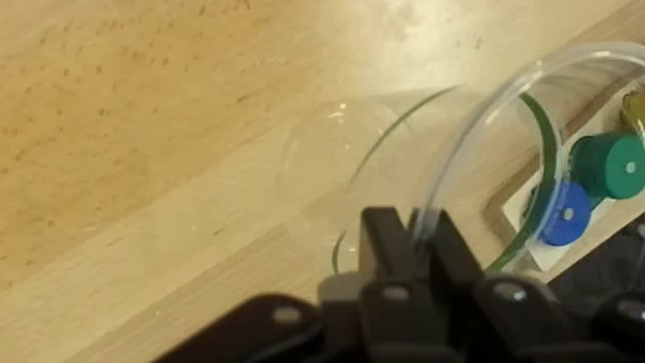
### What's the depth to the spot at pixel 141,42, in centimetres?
32.1 cm.

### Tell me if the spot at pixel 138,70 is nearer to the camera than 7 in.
No.

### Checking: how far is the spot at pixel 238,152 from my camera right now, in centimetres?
34.1 cm.

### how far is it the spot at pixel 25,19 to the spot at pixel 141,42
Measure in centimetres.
4.7 cm.

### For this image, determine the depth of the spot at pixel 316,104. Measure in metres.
0.354 m.

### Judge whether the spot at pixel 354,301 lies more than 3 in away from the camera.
Yes.

